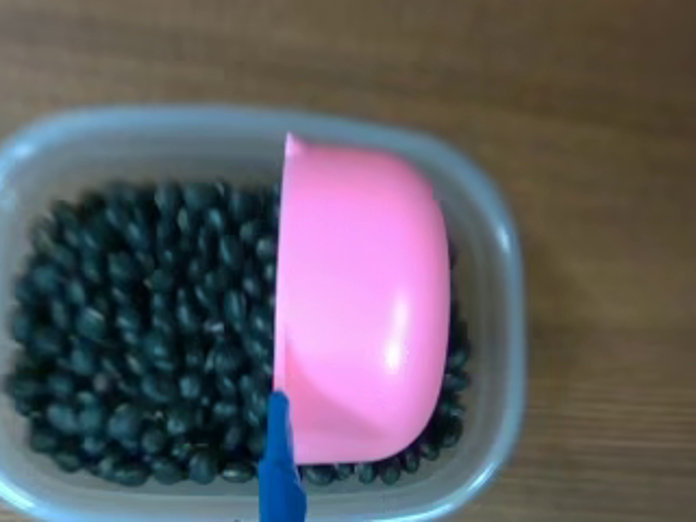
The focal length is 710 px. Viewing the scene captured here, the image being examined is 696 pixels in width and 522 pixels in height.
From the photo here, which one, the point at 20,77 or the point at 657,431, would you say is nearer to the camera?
the point at 20,77

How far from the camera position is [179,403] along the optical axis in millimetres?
207

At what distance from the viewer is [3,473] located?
17.0 centimetres

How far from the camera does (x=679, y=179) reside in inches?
12.54

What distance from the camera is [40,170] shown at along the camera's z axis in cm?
19.3

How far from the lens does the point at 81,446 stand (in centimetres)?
19.3

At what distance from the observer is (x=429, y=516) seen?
0.194 meters

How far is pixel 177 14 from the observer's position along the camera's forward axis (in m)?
0.283

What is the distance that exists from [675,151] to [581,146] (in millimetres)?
44

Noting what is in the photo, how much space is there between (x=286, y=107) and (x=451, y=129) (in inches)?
2.71

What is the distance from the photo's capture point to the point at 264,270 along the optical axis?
221mm

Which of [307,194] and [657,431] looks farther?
[657,431]

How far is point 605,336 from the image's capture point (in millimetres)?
296

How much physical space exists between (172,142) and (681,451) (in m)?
0.235

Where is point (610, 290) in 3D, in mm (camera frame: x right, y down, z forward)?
(107, 13, 301)

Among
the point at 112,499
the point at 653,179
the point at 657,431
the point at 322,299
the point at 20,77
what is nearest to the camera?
the point at 322,299

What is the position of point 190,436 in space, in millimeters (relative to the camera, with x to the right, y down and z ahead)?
(-48, 53, 208)

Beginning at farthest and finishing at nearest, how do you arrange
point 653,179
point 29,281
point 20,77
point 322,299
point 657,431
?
point 653,179 > point 657,431 > point 20,77 > point 29,281 > point 322,299

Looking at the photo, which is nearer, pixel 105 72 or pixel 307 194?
pixel 307 194

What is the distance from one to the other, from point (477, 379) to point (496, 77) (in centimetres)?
14.8

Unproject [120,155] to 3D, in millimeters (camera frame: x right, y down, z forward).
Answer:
(-67, -31, 204)

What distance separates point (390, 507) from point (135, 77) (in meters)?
0.188

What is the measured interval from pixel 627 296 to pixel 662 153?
0.218 feet
